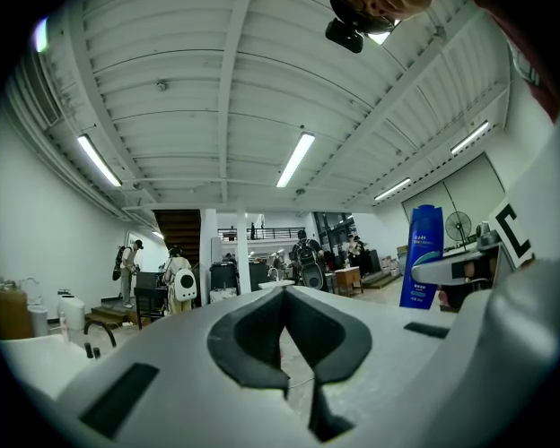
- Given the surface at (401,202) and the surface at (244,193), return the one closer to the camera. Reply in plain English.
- That would be the surface at (244,193).
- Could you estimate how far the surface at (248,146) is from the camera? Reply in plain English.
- 1.87 meters from the camera.
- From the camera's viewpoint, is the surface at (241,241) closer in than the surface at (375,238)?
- Yes
